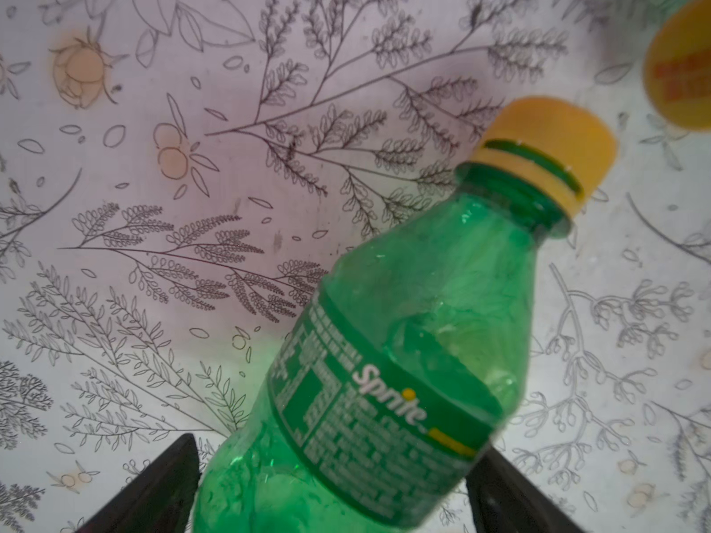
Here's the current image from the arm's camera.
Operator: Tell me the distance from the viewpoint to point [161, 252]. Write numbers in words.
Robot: Eleven centimetres.
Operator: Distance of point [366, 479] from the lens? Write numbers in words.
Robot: Six centimetres.
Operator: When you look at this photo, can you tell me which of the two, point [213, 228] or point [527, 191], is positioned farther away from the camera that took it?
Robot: Point [213, 228].
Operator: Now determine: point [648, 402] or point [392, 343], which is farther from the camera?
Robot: Point [648, 402].
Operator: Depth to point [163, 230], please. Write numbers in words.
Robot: Eleven centimetres.
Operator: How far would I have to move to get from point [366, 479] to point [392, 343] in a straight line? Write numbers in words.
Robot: Three centimetres.
